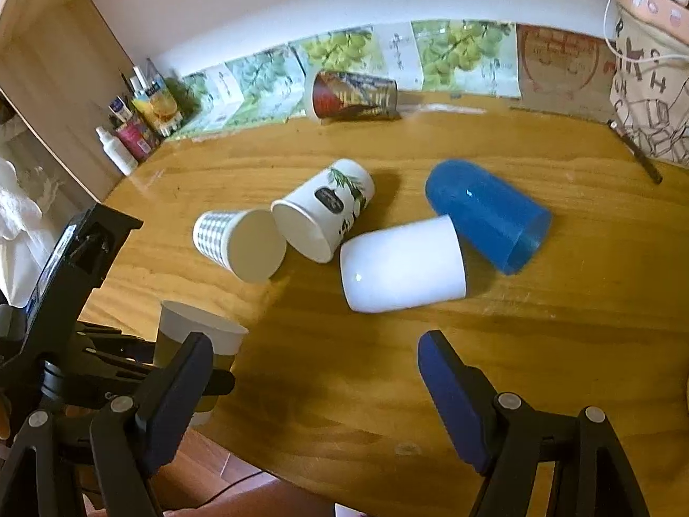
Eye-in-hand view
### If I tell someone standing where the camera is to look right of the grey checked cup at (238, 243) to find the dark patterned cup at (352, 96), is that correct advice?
yes

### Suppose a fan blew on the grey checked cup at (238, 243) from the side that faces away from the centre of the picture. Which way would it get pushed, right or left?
right

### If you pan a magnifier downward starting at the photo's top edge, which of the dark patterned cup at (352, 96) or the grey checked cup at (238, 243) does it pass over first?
the dark patterned cup

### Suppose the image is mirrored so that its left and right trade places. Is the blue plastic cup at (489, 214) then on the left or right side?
left

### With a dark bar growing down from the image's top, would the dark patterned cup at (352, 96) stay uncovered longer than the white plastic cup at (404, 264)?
no

